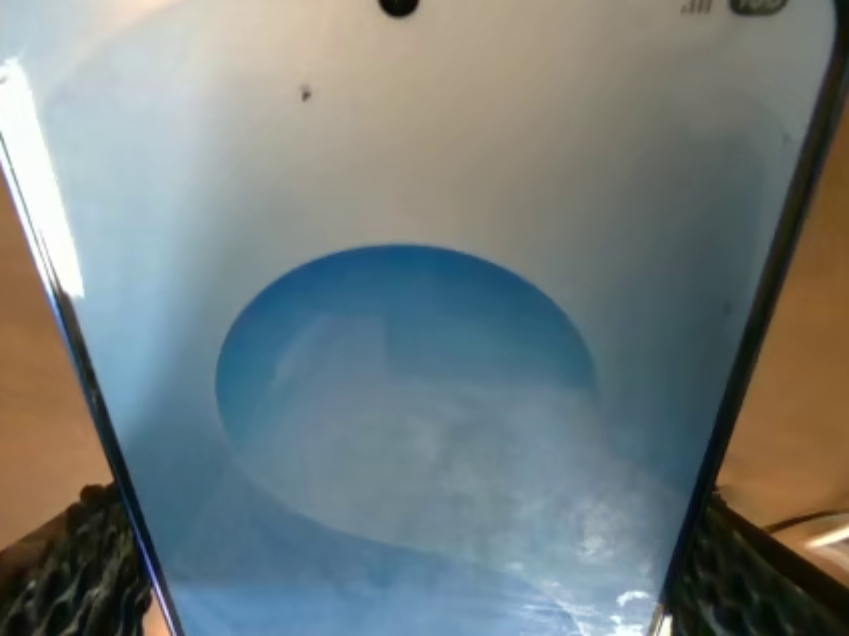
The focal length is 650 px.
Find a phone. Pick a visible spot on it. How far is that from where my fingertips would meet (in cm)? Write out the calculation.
Where the fingertips would meet: at (418, 523), depth: about 9.5 cm
Phone: at (412, 163), depth: about 6.4 cm
Forward = object depth - fingertip depth = 6.4 - 9.5 = -3.1 cm
Right of the fingertips: about 0.0 cm
Down from the fingertips: about -4.6 cm
Straight-line distance = sqrt(forward^2 + right^2 + down^2) = sqrt((-3.1)^2 + 0.0^2 + (-4.6)^2) = 5.5 cm
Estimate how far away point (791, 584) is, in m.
0.07
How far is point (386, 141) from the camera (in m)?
0.06
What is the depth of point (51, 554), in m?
0.07
